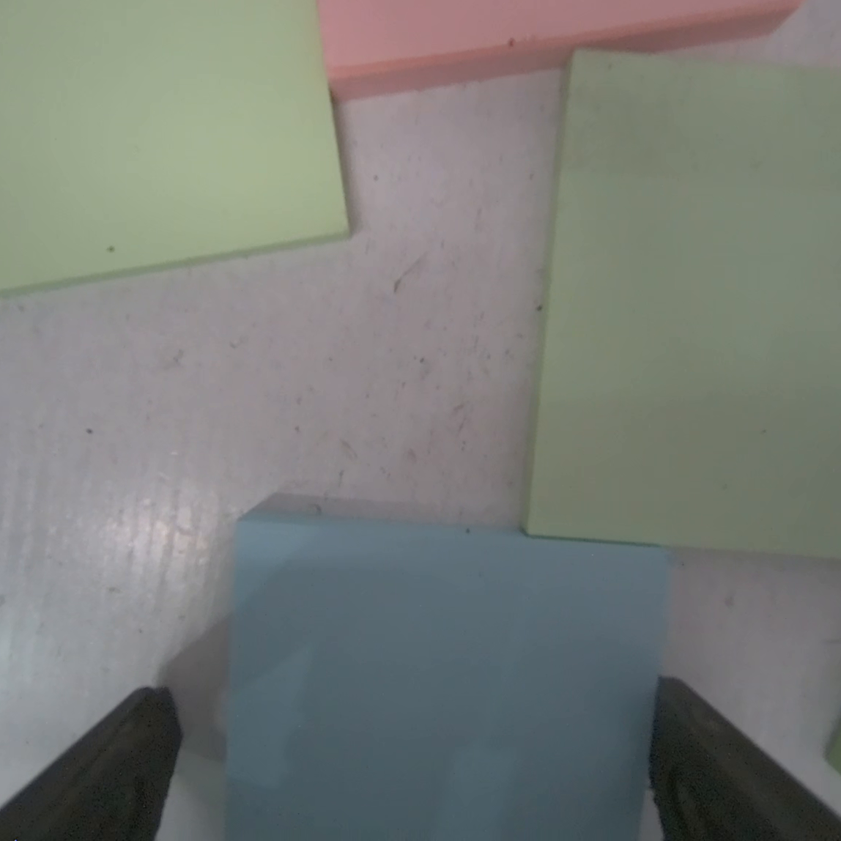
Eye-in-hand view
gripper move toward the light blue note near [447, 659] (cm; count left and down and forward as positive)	[-1.0, -1.5, -0.3]
